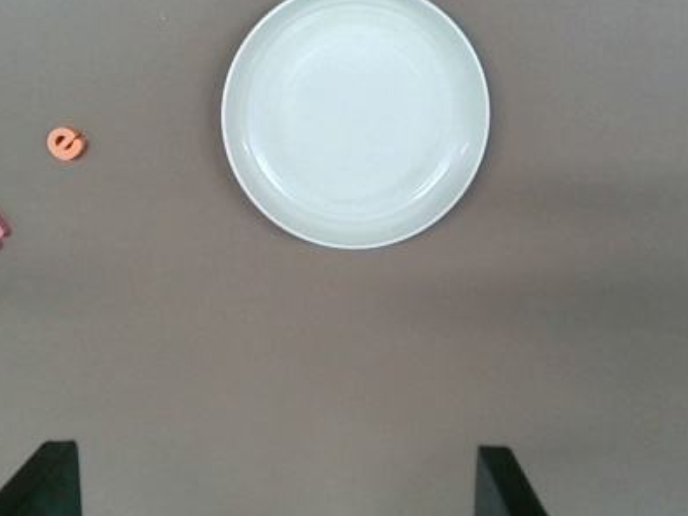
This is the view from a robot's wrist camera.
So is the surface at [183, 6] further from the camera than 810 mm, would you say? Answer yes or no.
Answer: No
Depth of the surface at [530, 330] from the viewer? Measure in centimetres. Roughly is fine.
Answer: The surface at [530, 330] sits about 58 cm away.
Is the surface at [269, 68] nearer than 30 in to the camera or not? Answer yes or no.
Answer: Yes
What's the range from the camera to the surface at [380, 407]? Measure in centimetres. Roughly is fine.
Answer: Maybe 60 cm.
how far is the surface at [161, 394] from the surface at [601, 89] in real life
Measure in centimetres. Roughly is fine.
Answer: About 44 cm, straight-line.
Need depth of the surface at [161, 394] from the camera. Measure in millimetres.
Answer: It's 595 mm away.
